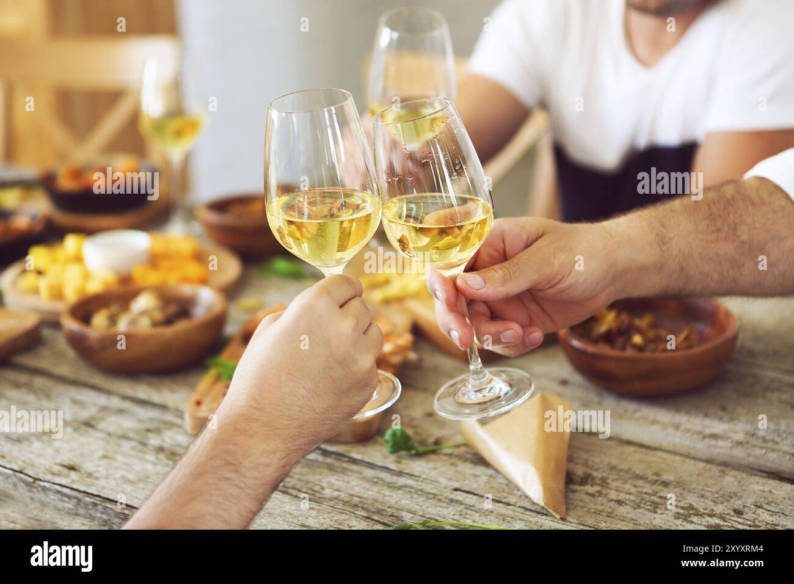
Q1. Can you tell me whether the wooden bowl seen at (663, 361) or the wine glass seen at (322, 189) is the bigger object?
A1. The wine glass.

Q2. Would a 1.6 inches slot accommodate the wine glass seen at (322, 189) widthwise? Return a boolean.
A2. False

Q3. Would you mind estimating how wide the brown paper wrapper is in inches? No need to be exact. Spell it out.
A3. Three inches.

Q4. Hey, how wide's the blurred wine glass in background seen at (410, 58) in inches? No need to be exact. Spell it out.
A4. Three inches.

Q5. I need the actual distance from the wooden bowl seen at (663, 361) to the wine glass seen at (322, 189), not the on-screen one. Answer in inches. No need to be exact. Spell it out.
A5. Eleven inches.

